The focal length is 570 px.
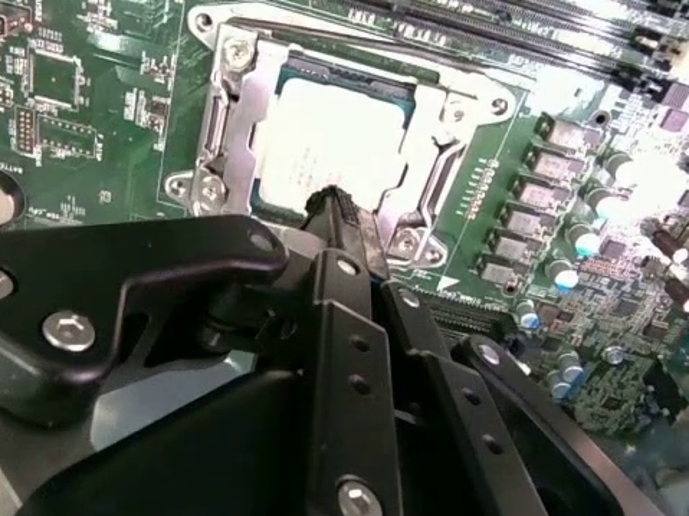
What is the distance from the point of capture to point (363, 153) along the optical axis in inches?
7.24

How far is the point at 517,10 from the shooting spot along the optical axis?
0.168 metres

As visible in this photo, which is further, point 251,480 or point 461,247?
point 461,247

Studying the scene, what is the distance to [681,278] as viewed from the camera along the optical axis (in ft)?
0.703

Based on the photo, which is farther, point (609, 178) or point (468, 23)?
point (609, 178)

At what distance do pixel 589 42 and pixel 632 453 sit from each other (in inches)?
6.90

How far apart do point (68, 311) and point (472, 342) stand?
0.085 metres

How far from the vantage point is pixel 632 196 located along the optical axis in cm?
19.9

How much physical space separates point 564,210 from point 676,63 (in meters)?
0.056

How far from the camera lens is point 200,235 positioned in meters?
0.106

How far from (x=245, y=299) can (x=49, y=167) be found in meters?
0.128

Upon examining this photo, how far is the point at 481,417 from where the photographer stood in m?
0.093

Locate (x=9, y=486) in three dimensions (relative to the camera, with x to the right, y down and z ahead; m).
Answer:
(-0.038, 0.026, 0.061)

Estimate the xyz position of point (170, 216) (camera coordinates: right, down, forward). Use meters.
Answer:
(-0.065, -0.015, 0.207)

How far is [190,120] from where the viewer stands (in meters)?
0.187

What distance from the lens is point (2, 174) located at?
0.643 feet

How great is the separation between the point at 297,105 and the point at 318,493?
0.136 metres

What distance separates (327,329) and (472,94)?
11.5 cm

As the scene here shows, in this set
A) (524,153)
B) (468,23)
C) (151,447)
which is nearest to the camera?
(151,447)

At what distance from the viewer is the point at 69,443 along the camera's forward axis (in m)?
0.069

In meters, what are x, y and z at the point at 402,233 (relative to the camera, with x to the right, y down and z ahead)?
(0.020, -0.008, 0.200)

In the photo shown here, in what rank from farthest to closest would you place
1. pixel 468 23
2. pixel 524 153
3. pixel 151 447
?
pixel 524 153, pixel 468 23, pixel 151 447

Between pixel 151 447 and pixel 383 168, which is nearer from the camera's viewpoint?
pixel 151 447
